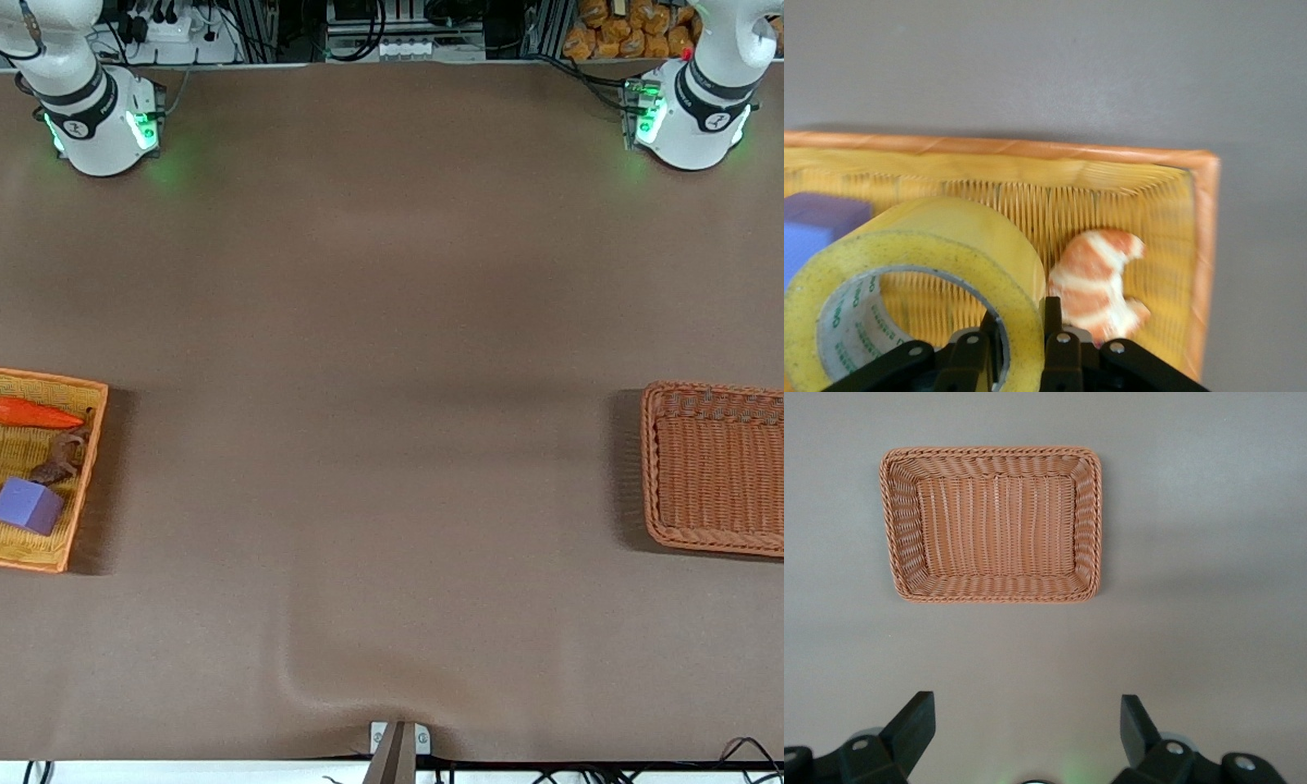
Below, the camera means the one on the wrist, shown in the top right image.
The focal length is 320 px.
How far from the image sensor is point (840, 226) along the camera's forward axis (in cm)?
22.8

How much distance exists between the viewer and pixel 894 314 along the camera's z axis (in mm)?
299

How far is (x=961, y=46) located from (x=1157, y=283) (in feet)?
0.833

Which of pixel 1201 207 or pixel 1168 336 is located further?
pixel 1168 336

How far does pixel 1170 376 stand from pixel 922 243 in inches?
3.72

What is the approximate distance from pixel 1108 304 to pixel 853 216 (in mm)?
211

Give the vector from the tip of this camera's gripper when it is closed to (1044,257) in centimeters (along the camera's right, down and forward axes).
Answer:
(0.8, -0.6, 11.9)

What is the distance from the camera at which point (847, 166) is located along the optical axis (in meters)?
0.243

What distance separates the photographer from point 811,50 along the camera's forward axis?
25.4 cm

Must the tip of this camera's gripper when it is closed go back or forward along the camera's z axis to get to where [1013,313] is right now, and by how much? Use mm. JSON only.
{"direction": "back", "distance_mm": 36}

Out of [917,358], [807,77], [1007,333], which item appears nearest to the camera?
[917,358]

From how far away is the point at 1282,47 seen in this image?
10.04 inches

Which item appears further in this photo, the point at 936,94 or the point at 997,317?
the point at 936,94

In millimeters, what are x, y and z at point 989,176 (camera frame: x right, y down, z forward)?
(-47, -16, 254)

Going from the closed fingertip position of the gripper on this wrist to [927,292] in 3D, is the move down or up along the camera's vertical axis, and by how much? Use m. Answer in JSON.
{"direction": "down", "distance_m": 0.029}

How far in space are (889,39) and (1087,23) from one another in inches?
6.30

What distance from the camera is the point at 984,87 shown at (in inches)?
10.26

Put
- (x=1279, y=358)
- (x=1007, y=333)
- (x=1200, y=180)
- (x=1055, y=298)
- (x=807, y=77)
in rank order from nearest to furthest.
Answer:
(x=1007, y=333)
(x=1055, y=298)
(x=1200, y=180)
(x=807, y=77)
(x=1279, y=358)

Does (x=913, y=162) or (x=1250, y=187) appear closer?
(x=913, y=162)

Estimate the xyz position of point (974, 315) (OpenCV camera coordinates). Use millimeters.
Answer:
(-69, 112, 298)

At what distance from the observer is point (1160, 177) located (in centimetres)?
23.0

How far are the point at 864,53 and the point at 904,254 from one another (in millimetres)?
217

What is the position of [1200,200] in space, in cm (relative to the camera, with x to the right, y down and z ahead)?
(10.7, 0.2, 22.0)

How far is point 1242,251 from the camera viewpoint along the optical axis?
0.289m

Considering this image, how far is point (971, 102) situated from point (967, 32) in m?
0.055

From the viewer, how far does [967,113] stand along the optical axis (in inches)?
10.44

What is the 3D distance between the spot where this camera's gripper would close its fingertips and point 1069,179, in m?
0.116
